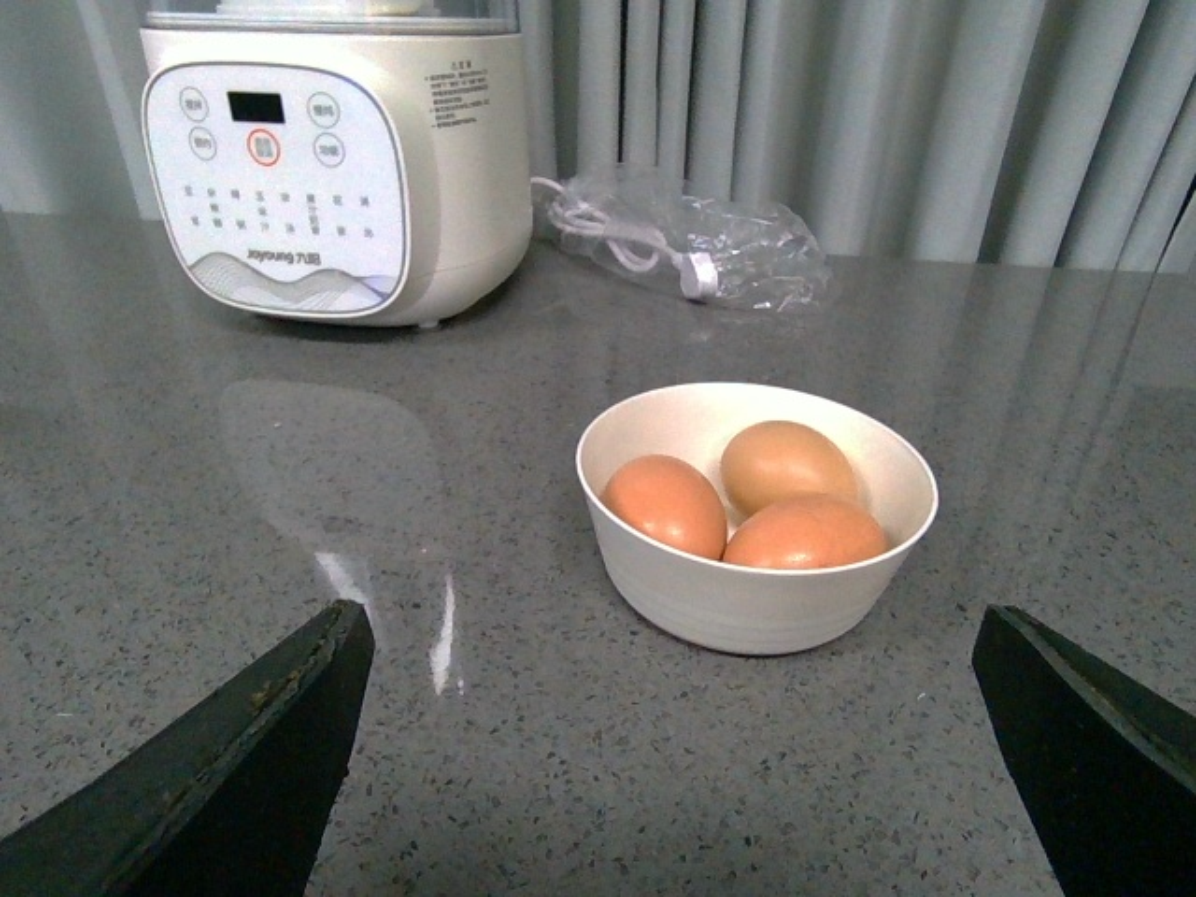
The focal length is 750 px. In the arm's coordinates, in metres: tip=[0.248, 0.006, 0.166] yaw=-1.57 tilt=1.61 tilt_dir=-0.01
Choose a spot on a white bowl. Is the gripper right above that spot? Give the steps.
White bowl: pixel (720, 606)
Spot straight below the gripper: below the image
Gap right in the image ≈ 0.026 m
Gap up in the image ≈ 0.093 m
Image right, in the arm's axes = (cos(yaw), sin(yaw)) = (cos(-1.57), sin(-1.57)) = (0.001, -1.000)
Image up, in the arm's axes = (-sin(yaw), cos(yaw)) = (1.000, 0.001)
Move = gap right × image right + gap up × image up = 0.026 × (0.001, -1.000) + 0.093 × (1.000, 0.001) = (0.093, -0.026) m
Goal = tip + move = (0.248, 0.006) + (0.093, -0.026) = (0.341, -0.020) m
Length of the move = √(0.093² + (-0.026)²) = 0.097 m
Lined up (within 0.02 m)? 0.097 ≥ 0.02, so no
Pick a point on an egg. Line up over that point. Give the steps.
Egg: pixel (658, 494)
Spot straight below the gripper: below the image
Gap right in the image ≈ 0.011 m
Gap up in the image ≈ 0.134 m
Image right, in the arm's axes = (cos(yaw), sin(yaw)) = (cos(-1.57), sin(-1.57)) = (0.001, -1.000)
Image up, in the arm's axes = (-sin(yaw), cos(yaw)) = (1.000, 0.001)
Move = gap right × image right + gap up × image up = 0.011 × (0.001, -1.000) + 0.134 × (1.000, 0.001) = (0.134, -0.011) m
Goal = tip + move = (0.248, 0.006) + (0.134, -0.011) = (0.382, -0.005) m
Length of the move = √(0.134² + (-0.011)²) = 0.134 m
Lined up before the move (within 0.02 m)? 0.134 ≥ 0.02, so no
